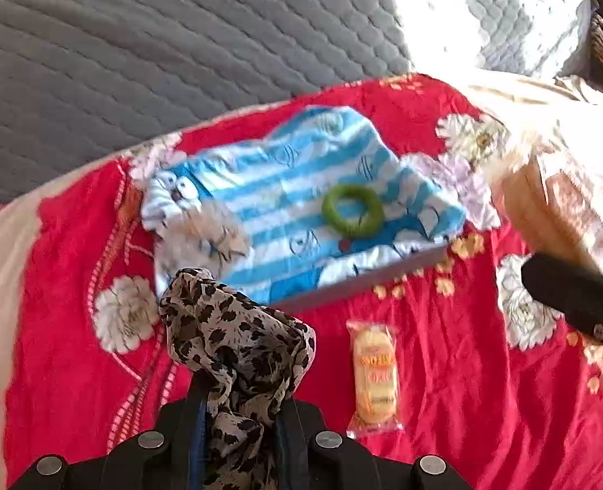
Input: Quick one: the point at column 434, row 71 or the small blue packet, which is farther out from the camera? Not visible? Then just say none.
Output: none
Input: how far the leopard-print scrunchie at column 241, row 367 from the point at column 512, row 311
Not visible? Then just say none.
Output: 13.1 in
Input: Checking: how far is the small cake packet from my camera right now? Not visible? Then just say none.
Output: 11.0 in
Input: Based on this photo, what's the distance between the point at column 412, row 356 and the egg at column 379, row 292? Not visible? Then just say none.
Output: none
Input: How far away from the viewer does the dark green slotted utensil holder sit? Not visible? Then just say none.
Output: none
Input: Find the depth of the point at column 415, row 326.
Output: 12.9 in
